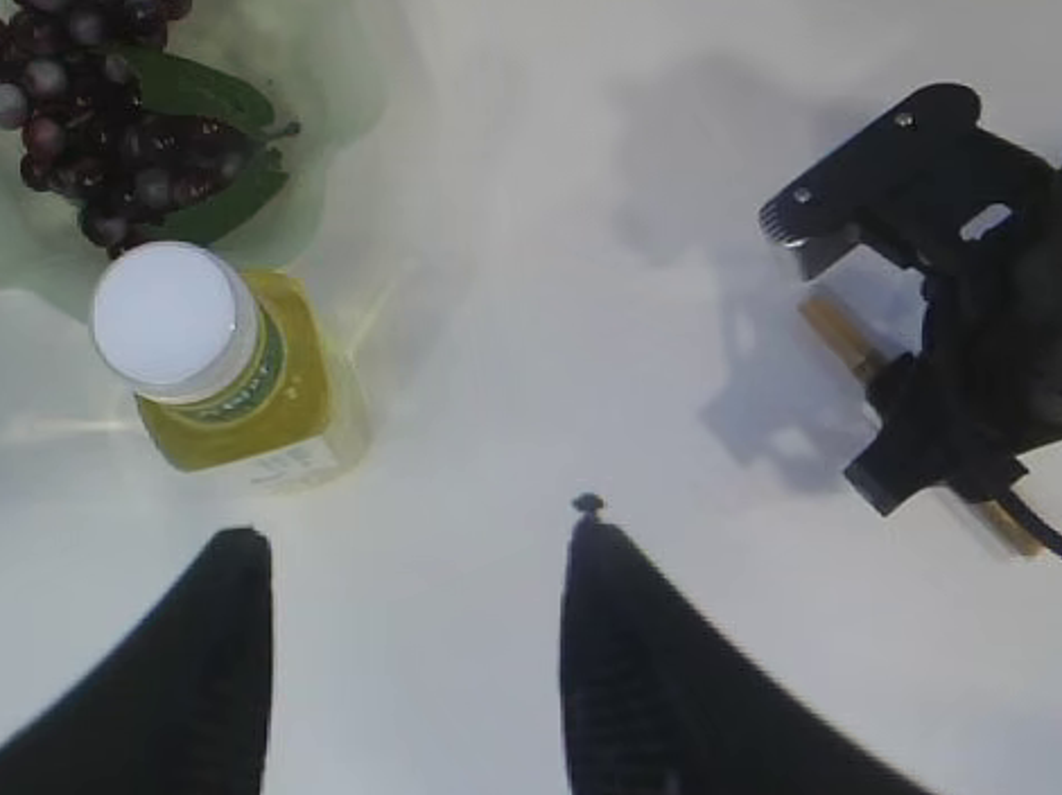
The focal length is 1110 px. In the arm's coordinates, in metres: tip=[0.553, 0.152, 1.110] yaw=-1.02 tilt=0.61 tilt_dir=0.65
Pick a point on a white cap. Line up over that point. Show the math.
White cap: pixel (172, 317)
Going straight down, the gripper lands at: (462, 587)
Error right in the image: about -0.070 m
Error up in the image: about 0.067 m
Image right, in the arm's axes = (cos(yaw), sin(yaw)) = (cos(-1.02), sin(-1.02)) = (0.523, -0.852)
Image up, in the arm's axes = (-sin(yaw), cos(yaw)) = (0.852, 0.523)
Move = error right * image right + error up * image up = -0.070 * (0.523, -0.852) + 0.067 * (0.852, 0.523) = (0.020, 0.095) m
Target = tip + move = (0.553, 0.152) + (0.020, 0.095) = (0.573, 0.247) m
Length of the move = sqrt(0.020^2 + 0.095^2) = 0.097 m
Lined up to begin with (within 0.02 m)? 0.097 >= 0.02, so no
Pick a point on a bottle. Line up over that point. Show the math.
Bottle: pixel (242, 394)
Going straight down, the gripper lands at: (462, 587)
Error right in the image: about -0.059 m
Error up in the image: about 0.053 m
Image right, in the arm's axes = (cos(yaw), sin(yaw)) = (cos(-1.02), sin(-1.02)) = (0.523, -0.852)
Image up, in the arm's axes = (-sin(yaw), cos(yaw)) = (0.852, 0.523)
Move = error right * image right + error up * image up = -0.059 * (0.523, -0.852) + 0.053 * (0.852, 0.523) = (0.014, 0.078) m
Target = tip + move = (0.553, 0.152) + (0.014, 0.078) = (0.567, 0.230) m
Length of the move = sqrt(0.014^2 + 0.078^2) = 0.079 m
Lined up to begin with (within 0.02 m)? 0.079 >= 0.02, so no
